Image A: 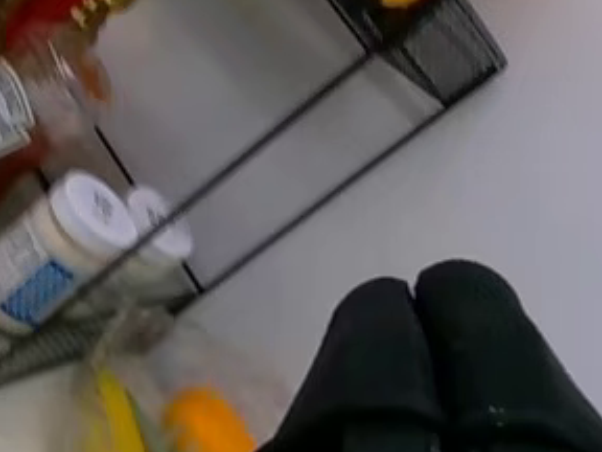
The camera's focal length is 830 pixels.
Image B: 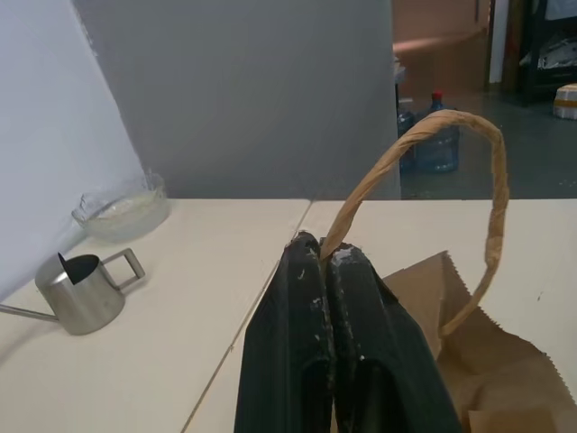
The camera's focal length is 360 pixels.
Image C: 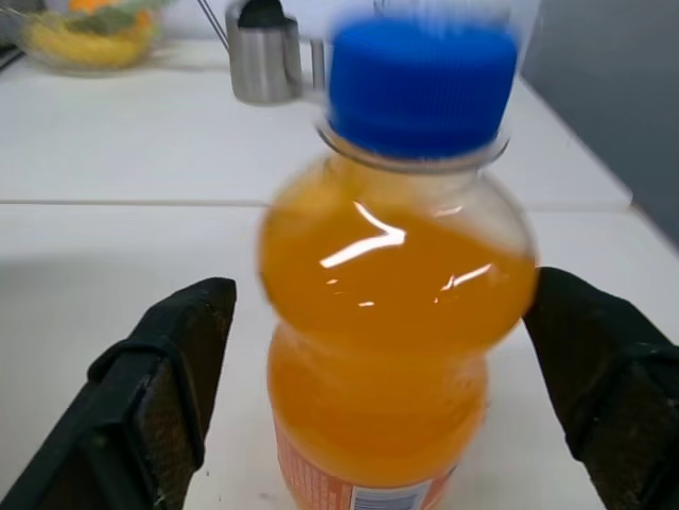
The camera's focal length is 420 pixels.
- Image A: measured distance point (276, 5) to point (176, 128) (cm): 12.1
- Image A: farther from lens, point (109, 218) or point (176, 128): point (176, 128)
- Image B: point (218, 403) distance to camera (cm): 31.3
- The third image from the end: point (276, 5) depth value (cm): 61.0
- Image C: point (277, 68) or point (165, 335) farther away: point (277, 68)
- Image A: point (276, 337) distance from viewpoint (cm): 61.2
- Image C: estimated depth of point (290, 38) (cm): 41.3
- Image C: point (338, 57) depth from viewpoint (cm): 7.6
